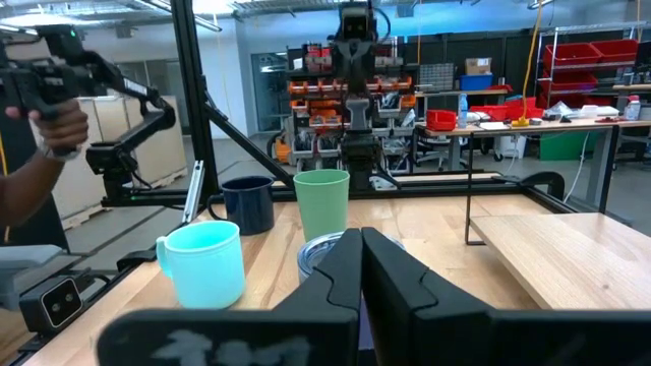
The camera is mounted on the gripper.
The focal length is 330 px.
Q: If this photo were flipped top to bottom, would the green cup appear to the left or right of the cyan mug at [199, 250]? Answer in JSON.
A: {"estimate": "right"}
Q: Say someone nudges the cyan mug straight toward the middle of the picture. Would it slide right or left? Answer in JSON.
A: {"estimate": "right"}
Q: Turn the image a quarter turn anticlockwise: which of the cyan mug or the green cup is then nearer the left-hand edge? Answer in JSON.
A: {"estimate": "the green cup"}
